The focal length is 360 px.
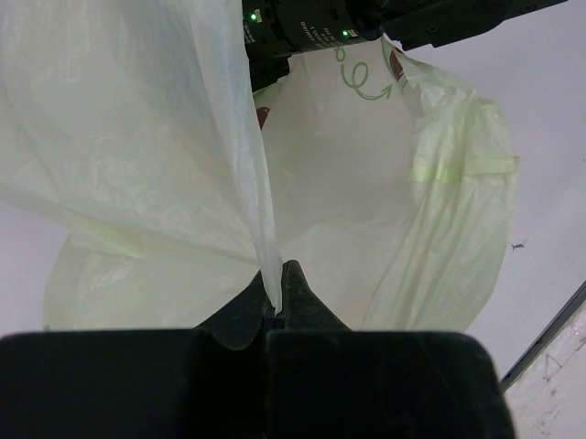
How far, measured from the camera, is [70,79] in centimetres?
27.4

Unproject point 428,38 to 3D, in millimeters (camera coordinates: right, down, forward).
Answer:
(66, -92, 176)

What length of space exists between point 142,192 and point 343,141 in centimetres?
17.6

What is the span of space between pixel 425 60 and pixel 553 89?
0.136 m

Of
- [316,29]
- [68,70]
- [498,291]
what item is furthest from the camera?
[498,291]

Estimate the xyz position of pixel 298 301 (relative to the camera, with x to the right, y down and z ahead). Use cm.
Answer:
(0.1, 2.1, 9.7)

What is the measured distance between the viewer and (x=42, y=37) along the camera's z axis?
0.273 meters

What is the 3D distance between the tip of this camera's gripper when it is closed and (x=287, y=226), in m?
0.174

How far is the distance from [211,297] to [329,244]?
0.376ft

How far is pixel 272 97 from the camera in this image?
30.9cm

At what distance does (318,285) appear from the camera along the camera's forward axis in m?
0.322

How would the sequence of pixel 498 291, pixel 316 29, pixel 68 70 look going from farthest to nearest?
pixel 498 291
pixel 68 70
pixel 316 29

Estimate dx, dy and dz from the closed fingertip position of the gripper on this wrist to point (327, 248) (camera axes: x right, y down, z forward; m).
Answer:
(0.035, 0.006, 0.182)

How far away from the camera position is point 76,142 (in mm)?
278

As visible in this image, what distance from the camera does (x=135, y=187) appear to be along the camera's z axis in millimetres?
276

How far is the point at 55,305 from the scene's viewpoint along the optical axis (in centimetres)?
32.8

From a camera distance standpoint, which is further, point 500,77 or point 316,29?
point 500,77

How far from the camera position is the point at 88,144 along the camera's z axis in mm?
278

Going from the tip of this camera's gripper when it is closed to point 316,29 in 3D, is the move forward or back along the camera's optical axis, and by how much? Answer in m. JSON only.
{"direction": "forward", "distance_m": 0.048}

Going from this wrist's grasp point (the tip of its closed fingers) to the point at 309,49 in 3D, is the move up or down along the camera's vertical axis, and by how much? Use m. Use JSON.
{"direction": "up", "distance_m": 0.124}

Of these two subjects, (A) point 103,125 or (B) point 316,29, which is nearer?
(B) point 316,29

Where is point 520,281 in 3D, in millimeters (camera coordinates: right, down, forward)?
(220, 55, 346)

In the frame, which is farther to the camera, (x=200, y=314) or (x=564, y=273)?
(x=564, y=273)

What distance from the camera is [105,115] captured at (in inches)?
10.81

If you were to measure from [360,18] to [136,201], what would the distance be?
20.2cm

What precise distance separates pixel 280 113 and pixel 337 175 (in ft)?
0.245

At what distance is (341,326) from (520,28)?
434 millimetres
